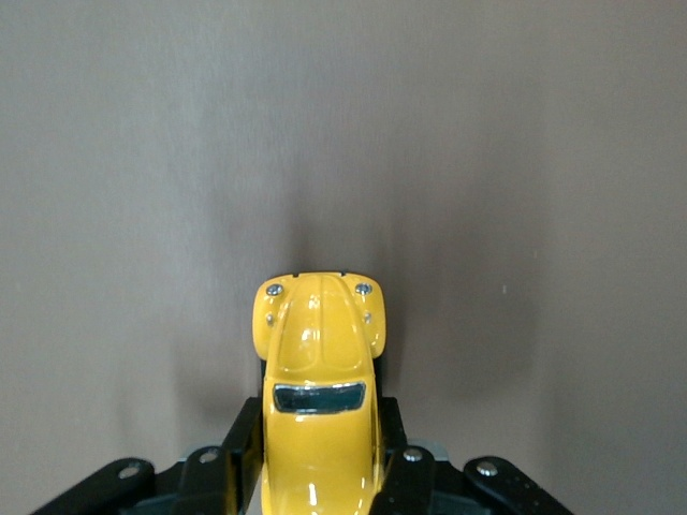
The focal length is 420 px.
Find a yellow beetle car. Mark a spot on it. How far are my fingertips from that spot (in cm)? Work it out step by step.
Where the fingertips would meet: pixel (320, 419), depth ≈ 16.4 cm
Yellow beetle car: pixel (318, 321), depth ≈ 13.7 cm
Ahead = object depth - fingertip depth = 13.7 - 16.4 = -2.7 cm
Right of the fingertips ≈ 0.1 cm
Down from the fingertips ≈ -4.3 cm
Straight-line distance = √(ahead² + right² + down²) = √((-2.7)² + 0.1² + (-4.3)²) = 5.1 cm
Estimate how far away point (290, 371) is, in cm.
13.4
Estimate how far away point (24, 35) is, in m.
0.143
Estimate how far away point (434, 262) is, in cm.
16.1
